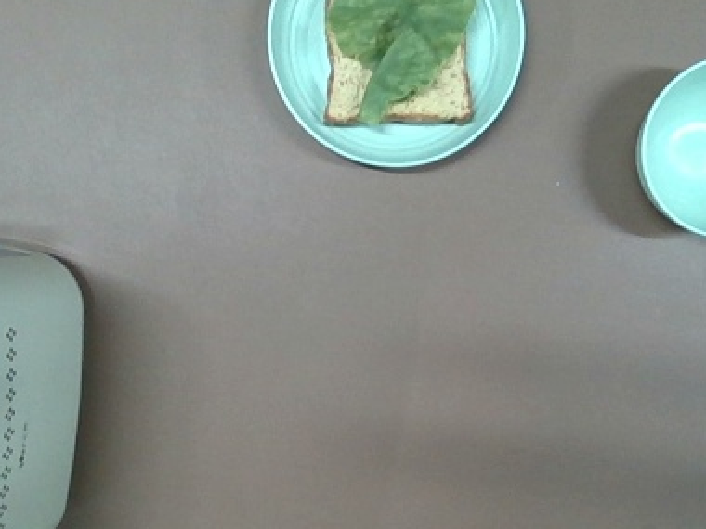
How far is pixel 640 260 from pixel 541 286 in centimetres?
8.5

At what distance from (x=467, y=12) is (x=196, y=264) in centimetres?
29.4

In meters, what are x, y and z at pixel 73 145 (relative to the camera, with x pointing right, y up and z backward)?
(-0.230, 0.097, -0.600)

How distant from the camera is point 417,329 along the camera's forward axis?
1.985 feet

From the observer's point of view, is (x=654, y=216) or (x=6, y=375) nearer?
(x=6, y=375)

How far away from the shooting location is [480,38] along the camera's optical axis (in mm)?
591

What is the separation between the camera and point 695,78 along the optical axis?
22.15 inches

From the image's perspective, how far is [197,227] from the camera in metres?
0.602

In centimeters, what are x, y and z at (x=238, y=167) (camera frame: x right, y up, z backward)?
(-9.4, 7.9, -60.1)

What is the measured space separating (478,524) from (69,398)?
35.8 cm

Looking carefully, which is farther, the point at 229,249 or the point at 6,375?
the point at 229,249

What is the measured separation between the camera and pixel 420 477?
1.996 ft

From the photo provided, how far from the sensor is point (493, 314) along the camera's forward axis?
1.985 ft

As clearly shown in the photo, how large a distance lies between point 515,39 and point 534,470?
0.355 metres

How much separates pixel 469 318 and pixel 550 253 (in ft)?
0.284

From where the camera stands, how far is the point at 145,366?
0.605m

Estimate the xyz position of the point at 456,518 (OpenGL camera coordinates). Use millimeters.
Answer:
(90, -221, -609)

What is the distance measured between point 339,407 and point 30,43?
39.1 centimetres

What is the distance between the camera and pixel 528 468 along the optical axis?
0.608 meters

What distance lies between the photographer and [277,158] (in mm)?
601
